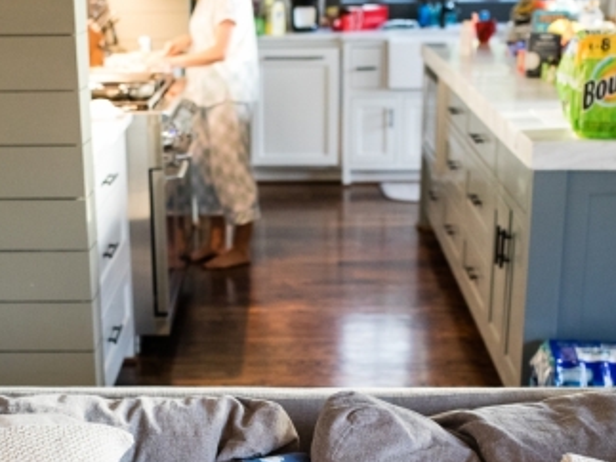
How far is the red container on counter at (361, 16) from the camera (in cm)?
721.5
